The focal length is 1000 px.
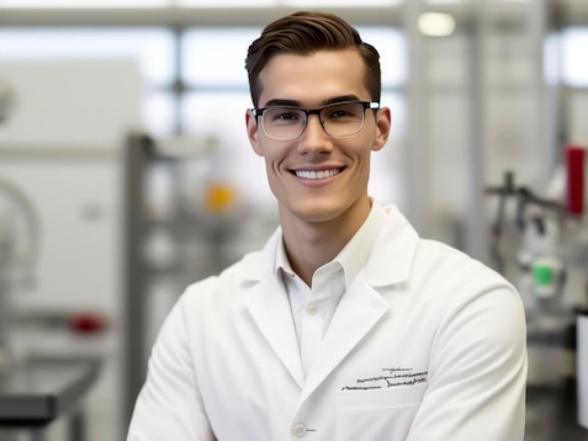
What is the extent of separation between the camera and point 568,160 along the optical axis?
1882mm

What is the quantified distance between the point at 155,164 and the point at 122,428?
0.96 metres

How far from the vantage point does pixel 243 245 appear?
370 cm

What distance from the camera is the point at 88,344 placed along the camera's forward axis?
384cm

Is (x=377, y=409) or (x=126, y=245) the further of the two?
(x=126, y=245)

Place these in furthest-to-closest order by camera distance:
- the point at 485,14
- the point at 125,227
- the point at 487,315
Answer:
the point at 125,227 > the point at 485,14 > the point at 487,315

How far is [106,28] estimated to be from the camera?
3983 millimetres

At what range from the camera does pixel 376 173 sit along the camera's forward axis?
3817mm

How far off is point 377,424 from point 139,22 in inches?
115

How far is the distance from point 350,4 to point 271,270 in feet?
8.26

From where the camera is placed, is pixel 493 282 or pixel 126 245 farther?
pixel 126 245

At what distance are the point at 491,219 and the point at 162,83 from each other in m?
2.01

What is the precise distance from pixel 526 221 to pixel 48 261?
234 centimetres

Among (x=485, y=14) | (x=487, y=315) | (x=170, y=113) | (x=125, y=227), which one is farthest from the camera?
(x=170, y=113)

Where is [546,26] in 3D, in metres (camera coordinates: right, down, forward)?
(0.57, -0.43, 2.23)

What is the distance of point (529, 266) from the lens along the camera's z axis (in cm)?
201

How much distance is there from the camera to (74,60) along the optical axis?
3.99m

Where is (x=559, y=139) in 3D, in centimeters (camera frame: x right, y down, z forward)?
(59, -18, 221)

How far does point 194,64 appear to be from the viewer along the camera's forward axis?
13.2 feet

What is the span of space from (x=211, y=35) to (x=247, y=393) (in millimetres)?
2801

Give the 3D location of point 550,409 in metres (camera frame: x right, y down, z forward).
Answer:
(0.49, 0.36, 1.92)

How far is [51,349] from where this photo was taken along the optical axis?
3851 mm
